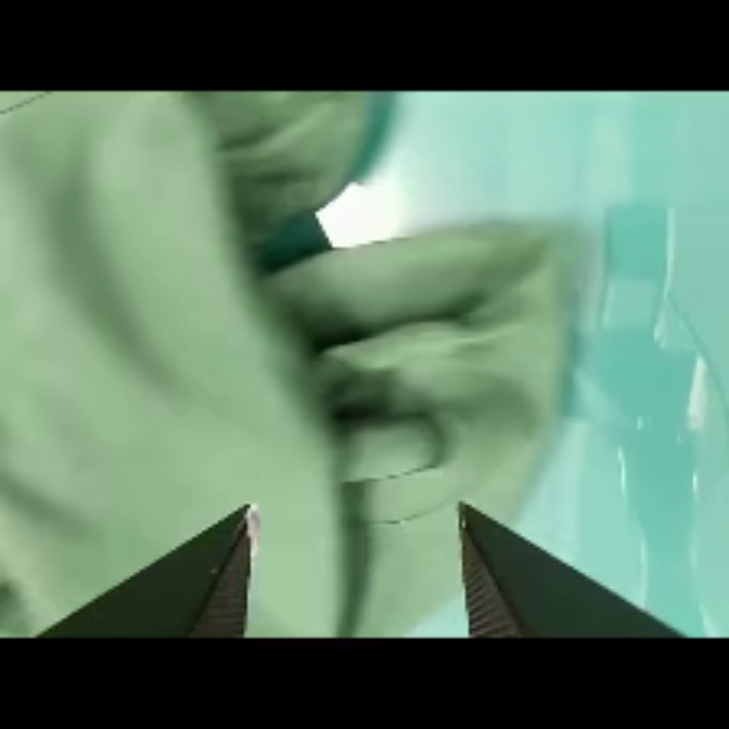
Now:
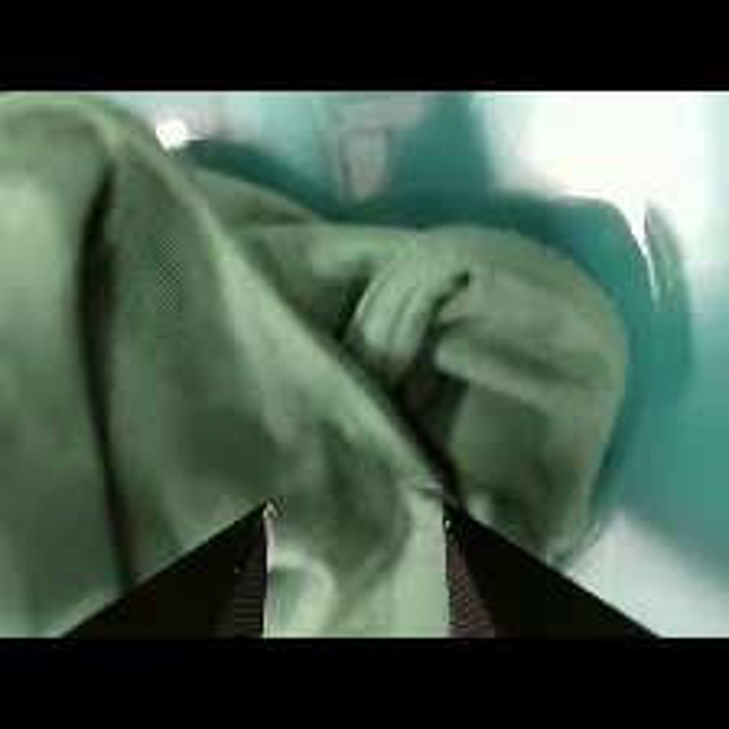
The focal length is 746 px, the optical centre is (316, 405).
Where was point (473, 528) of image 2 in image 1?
on the gripper
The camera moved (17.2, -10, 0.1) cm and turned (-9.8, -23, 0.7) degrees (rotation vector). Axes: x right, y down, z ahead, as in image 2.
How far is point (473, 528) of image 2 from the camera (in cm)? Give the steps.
Same point in image 1: it moves with the camera, so can't triangulate
Depth ≈ 14.6 cm
